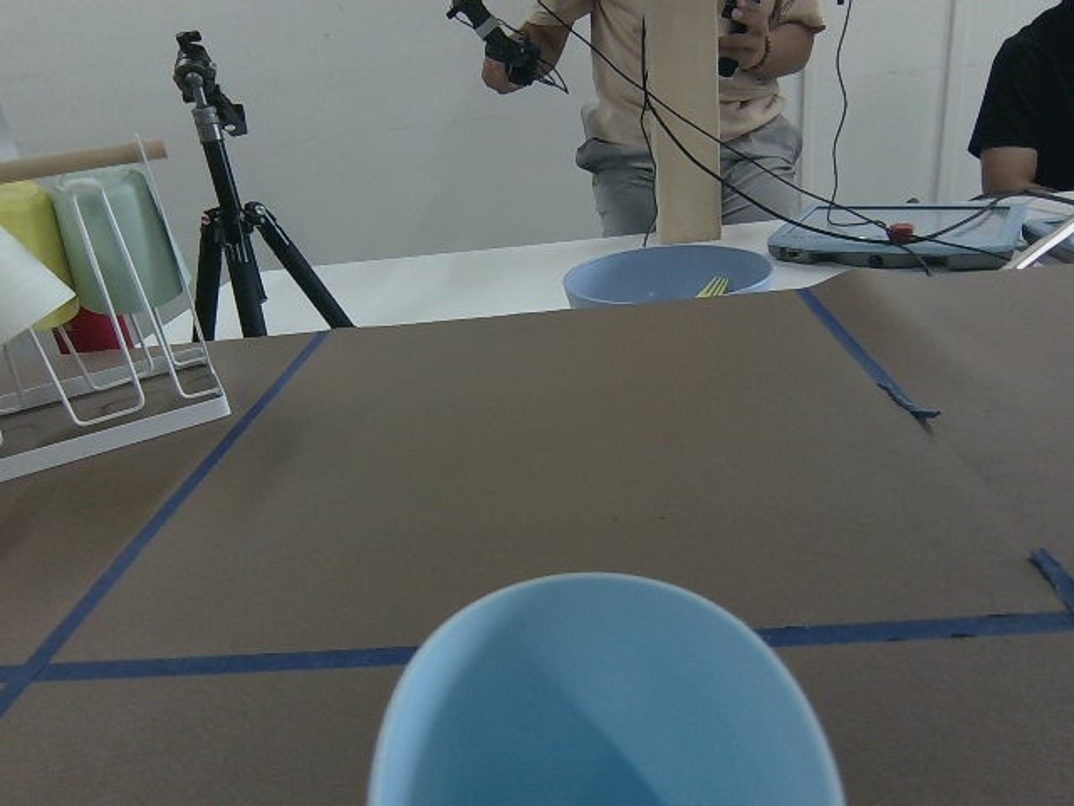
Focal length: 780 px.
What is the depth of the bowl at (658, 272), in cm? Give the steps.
True size: about 19.8 cm
Edge pixels: (564, 281), (771, 265)
Size in the image = sqrt((771 - 564)^2 + (281 - 265)^2) = 208 px
Distance from the camera = focal length * true size / size in the image = 780 * 19.8 / 208 = 74.2 cm
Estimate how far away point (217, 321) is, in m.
0.963
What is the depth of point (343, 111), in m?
2.342
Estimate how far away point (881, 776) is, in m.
0.227
